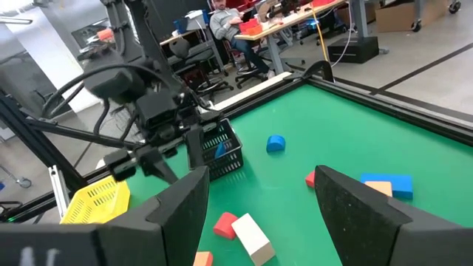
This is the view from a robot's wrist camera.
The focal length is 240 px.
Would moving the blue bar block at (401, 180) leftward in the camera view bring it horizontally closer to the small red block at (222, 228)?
Yes.
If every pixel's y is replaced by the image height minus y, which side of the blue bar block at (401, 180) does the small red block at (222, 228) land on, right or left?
Left.
